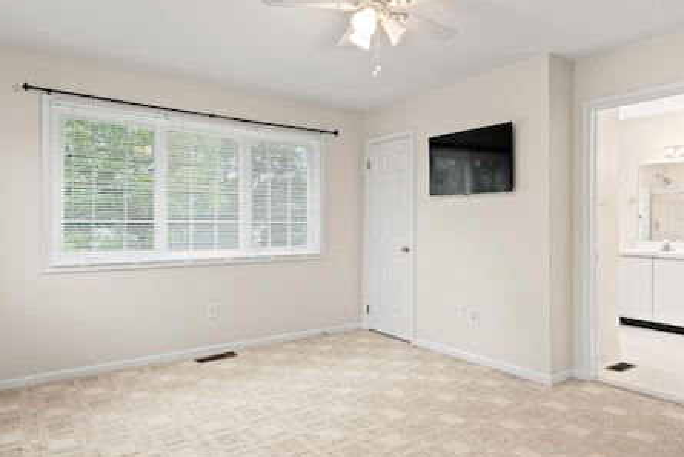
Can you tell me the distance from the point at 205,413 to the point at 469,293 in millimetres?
2300

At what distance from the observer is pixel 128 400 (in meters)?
3.62

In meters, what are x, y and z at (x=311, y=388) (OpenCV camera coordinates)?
(-0.21, 1.17, 3.75)

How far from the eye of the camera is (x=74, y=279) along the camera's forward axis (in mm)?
4109

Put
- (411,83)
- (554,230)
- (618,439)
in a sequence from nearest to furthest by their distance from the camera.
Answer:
(618,439), (554,230), (411,83)

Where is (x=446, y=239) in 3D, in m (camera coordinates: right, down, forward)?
(0.99, 0.10, 4.55)

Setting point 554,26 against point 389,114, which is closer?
point 554,26

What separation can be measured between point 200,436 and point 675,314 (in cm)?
486

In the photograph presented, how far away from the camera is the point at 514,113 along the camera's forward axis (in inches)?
152

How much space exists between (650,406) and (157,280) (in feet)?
12.9

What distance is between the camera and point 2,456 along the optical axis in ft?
9.37

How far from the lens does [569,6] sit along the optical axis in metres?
2.75

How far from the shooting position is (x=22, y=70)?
3.89 meters

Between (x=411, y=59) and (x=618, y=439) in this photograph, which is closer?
(x=618, y=439)

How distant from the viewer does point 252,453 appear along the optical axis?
278cm

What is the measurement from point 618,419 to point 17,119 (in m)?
4.66

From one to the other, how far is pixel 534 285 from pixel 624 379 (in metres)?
1.01

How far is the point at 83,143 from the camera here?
414 cm

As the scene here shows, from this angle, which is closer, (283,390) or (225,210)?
(283,390)

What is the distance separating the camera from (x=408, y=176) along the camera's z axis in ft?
16.5

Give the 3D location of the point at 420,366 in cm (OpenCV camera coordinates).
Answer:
(67, 116, 418)

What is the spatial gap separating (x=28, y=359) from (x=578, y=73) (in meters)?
4.72

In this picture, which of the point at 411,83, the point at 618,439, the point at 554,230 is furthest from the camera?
the point at 411,83
